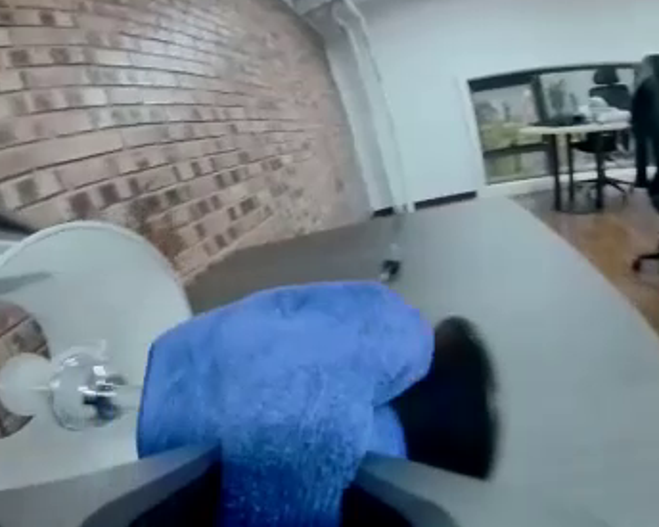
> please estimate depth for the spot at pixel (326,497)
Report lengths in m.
Around 0.067 meters
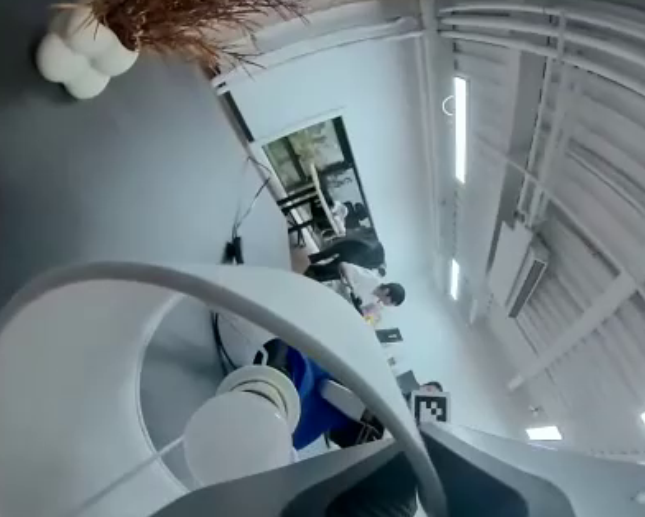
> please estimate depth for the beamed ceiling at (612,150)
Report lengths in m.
Around 0.999 meters
